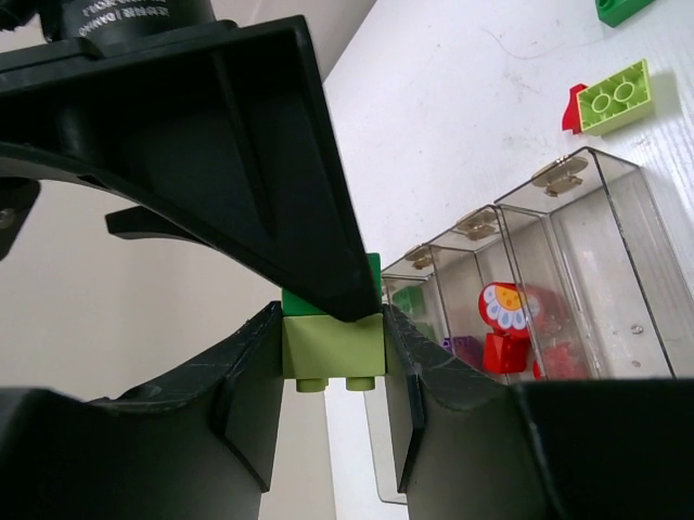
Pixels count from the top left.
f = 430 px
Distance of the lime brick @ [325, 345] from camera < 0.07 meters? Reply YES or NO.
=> NO
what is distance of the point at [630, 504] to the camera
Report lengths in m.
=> 0.029 meters
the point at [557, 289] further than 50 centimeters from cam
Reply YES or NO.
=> NO
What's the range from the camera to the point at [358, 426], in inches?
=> 23.4 inches
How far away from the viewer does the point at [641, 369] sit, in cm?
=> 29.2 centimeters
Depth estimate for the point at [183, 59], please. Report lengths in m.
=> 0.104 meters
